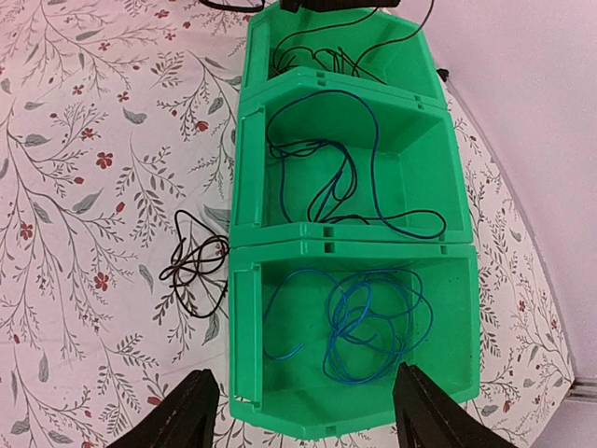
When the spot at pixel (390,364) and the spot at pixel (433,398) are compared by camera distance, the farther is the spot at pixel (390,364).
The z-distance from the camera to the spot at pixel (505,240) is 34.1 centimeters.
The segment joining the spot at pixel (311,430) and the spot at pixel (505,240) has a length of 32.4 centimeters.
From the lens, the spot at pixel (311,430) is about 16.0 centimeters away.
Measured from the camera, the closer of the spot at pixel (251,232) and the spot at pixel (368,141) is the spot at pixel (251,232).
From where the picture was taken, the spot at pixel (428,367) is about 24.2 centimeters away.
